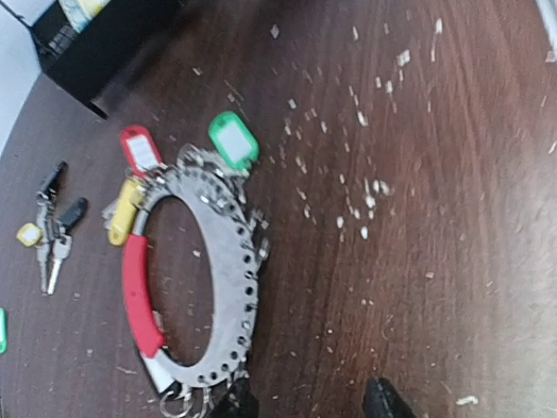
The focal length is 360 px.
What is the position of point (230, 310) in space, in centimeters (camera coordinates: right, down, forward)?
(-2.4, 4.9, 16.8)

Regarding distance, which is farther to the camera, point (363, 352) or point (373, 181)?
point (373, 181)

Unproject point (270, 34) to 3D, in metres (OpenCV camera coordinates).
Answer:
(-0.008, -0.127, 0.240)

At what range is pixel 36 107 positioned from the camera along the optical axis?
0.448 m

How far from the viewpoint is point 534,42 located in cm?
14.7

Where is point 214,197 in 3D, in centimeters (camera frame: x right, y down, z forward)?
(-3.6, -0.7, 20.0)

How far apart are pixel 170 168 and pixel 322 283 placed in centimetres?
13.2

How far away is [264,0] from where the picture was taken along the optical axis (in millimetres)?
263

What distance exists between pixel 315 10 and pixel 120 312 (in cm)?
24.6

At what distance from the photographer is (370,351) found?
0.139 meters

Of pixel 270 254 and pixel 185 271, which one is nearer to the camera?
pixel 270 254

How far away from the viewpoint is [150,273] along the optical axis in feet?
0.697

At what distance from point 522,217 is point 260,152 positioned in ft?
0.462

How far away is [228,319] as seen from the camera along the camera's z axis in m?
0.167

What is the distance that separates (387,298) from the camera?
144mm

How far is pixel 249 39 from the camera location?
0.250m

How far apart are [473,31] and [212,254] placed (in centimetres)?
19.4

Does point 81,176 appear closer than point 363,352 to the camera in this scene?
No

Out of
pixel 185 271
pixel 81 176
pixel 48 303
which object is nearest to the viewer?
pixel 185 271

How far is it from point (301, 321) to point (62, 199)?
10.51 inches

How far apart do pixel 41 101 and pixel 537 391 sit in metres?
0.618

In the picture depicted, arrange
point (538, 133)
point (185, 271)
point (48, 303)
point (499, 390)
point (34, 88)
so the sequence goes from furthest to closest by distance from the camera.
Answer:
1. point (34, 88)
2. point (48, 303)
3. point (185, 271)
4. point (538, 133)
5. point (499, 390)

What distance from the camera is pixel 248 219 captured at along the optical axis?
0.191 metres
